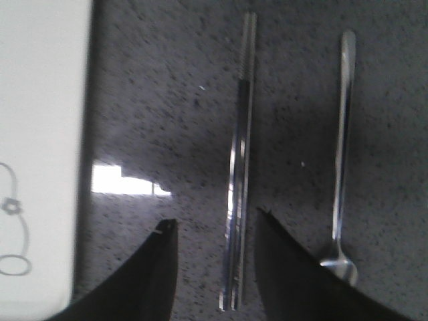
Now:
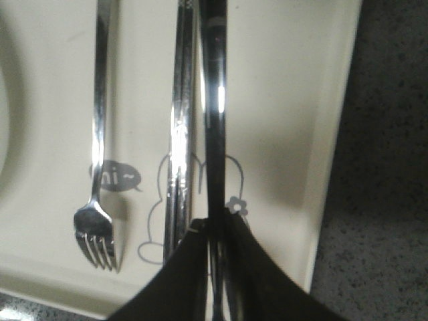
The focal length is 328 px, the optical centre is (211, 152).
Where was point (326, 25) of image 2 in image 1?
[68, 52]
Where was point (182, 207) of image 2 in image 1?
out of view
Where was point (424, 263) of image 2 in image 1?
hidden
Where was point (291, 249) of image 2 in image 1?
[64, 236]
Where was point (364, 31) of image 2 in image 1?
[98, 58]
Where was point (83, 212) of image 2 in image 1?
out of view
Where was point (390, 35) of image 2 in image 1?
[117, 62]
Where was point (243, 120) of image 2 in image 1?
[10, 128]
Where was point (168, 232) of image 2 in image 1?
out of view
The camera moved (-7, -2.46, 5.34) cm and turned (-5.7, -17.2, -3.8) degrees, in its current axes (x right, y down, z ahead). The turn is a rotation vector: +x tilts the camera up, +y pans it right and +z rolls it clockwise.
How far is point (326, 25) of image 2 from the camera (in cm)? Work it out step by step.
In image 1: (68, 52)
Lens distortion: small
Corrected for the turn = (68, 52) rotated by (5.7, 17.2, 3.8) degrees = (179, 18)
Disparity in x = 179 - 326 = -147 px
Pixels from centre = 179 - 211 = -32 px
Depth = (focal length * move right - pixels from centre * move ahead) / disparity = (328 * (-7) - (-32) * 5.34) / (-147) = (-2296 - (-170.88)) / (-147) = -2125.12 / (-147) = 14.5 cm
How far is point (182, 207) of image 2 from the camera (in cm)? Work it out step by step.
In image 1: out of view, so can't triangulate
Depth ≈ 18.2 cm
